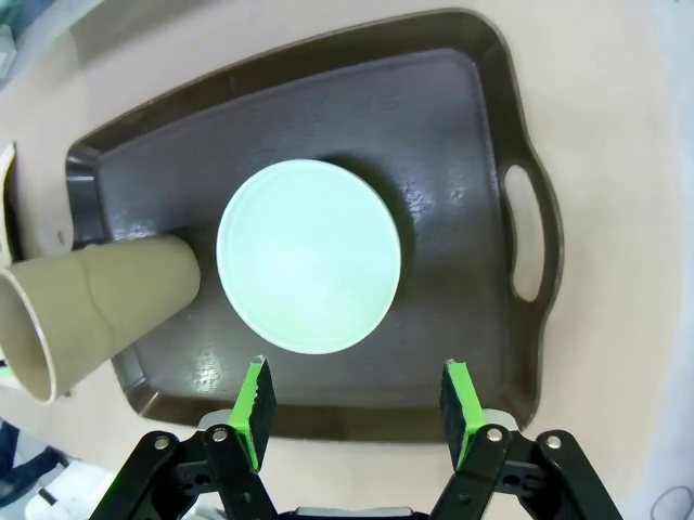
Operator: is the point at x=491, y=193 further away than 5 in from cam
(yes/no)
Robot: yes
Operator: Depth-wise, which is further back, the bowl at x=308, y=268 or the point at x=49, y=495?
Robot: The point at x=49, y=495.
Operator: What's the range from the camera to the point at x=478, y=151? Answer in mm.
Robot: About 235 mm from the camera.
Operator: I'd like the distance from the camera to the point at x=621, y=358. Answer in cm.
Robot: It's 24.0 cm away.
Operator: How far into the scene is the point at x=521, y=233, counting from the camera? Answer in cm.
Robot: 23.6 cm, roughly.
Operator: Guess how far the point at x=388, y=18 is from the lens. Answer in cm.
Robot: I'd estimate 20.3 cm.
